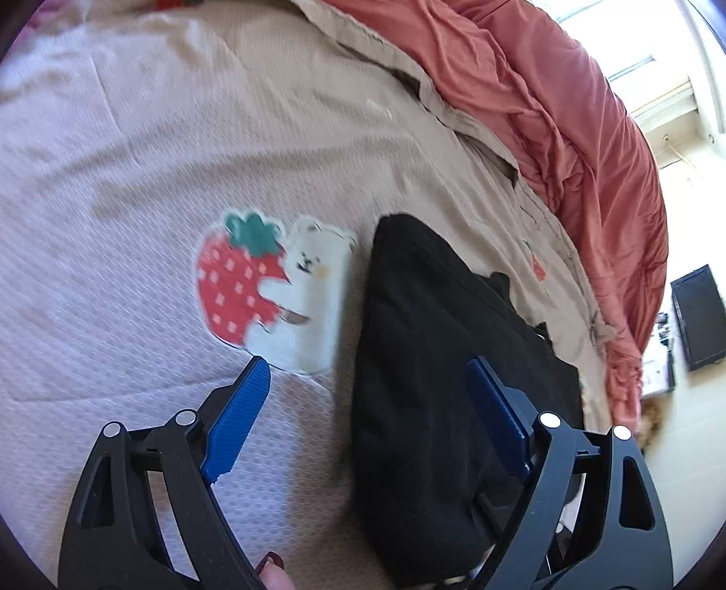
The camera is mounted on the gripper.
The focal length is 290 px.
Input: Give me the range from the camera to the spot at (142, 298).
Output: 9.5 centimeters
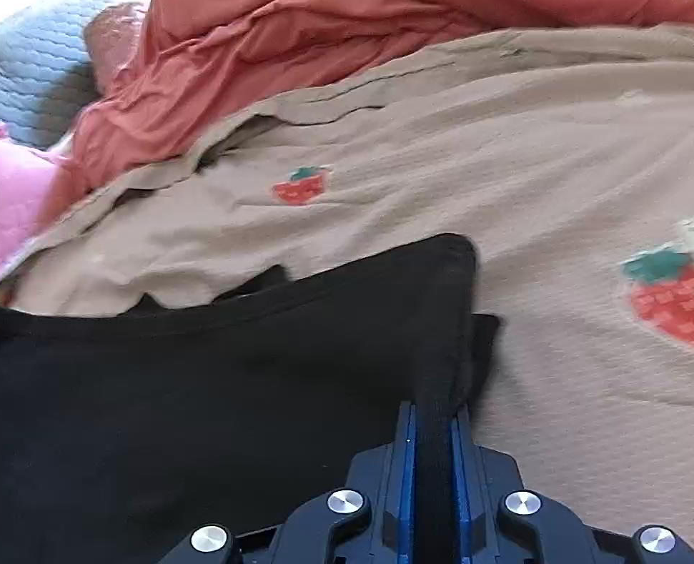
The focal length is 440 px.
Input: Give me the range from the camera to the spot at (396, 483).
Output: 8.4 centimeters
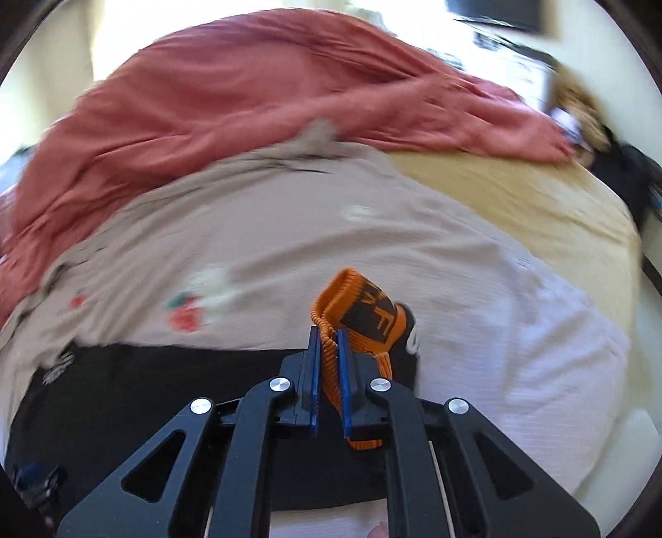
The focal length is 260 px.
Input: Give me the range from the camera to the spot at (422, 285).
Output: 22.7 centimeters
